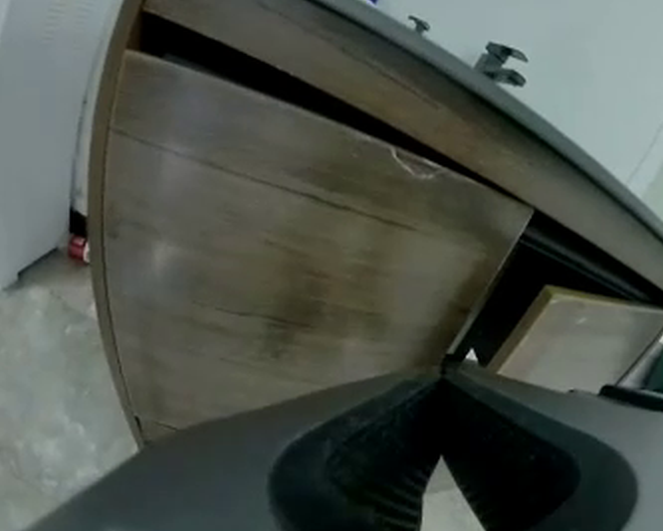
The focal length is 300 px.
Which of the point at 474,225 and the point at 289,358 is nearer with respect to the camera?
the point at 474,225

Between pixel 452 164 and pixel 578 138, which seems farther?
pixel 578 138

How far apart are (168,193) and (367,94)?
0.168 m

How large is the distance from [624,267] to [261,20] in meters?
0.424

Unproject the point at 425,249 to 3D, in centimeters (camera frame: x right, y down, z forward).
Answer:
(7.7, -1.3, 24.4)

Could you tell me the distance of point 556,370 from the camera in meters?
0.261

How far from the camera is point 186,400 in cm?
37.6

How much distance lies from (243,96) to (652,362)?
191.9 centimetres

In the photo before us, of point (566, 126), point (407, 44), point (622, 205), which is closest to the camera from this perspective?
point (407, 44)

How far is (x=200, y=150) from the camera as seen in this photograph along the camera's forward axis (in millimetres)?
215

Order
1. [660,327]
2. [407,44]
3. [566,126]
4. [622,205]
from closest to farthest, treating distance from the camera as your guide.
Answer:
[407,44]
[622,205]
[660,327]
[566,126]

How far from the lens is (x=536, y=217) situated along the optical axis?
0.746ft

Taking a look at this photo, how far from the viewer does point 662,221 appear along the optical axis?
0.609ft

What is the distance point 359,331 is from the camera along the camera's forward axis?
0.974 feet

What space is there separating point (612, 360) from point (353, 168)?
41.3 cm

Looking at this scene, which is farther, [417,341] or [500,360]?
[417,341]

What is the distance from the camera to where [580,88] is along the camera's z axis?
46.7cm

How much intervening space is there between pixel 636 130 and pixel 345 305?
0.916 m

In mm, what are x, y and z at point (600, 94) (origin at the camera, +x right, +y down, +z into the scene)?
(633, -426, 462)

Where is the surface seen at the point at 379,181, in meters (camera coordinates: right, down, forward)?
(0.033, -0.062, 0.216)

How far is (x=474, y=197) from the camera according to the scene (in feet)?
0.707

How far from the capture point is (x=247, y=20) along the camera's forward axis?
0.552 ft

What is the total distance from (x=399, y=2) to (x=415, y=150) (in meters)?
0.509
